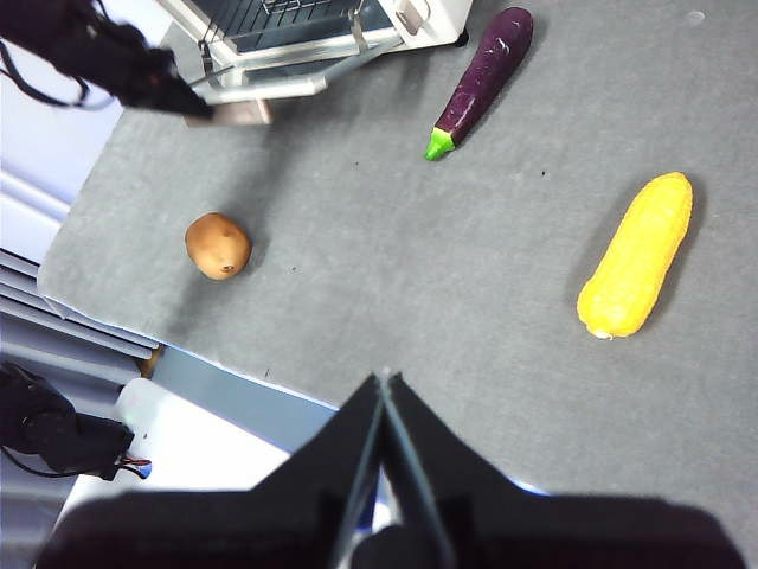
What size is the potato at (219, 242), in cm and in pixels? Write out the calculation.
Real size ≈ 6.3 cm
Endpoints: (197, 265), (237, 225)
Size in the image = √((237 − 197)² + (265 − 225)²) = 57 px
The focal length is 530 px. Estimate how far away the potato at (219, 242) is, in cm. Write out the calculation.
Distance = focal length × real size / size in the image = 530 × 6.3 / 57 = 58.6 cm
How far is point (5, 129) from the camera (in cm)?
134.4
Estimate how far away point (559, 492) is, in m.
0.38
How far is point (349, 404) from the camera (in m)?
0.11
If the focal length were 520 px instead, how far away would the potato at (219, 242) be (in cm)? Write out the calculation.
Distance = focal length × real size / size in the image = 520 × 6.3 / 57 = 57.5 cm
